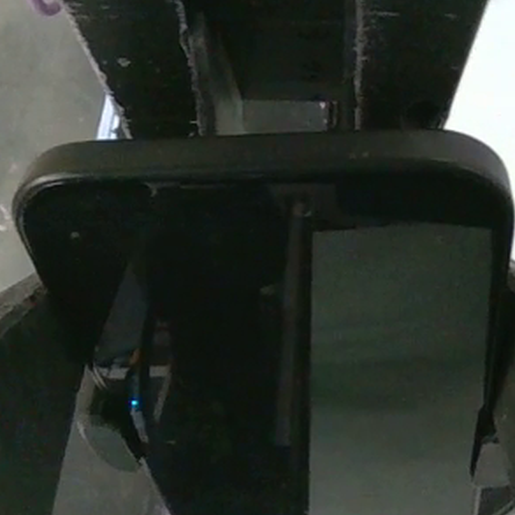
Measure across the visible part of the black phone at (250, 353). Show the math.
Physical size ≈ 6.9 cm
Opposite edges: (83, 353), (491, 353)
Size in the image = 491 - 83 = 408 px
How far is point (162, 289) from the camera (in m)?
0.120
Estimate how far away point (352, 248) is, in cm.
11.2
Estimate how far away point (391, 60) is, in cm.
13.0
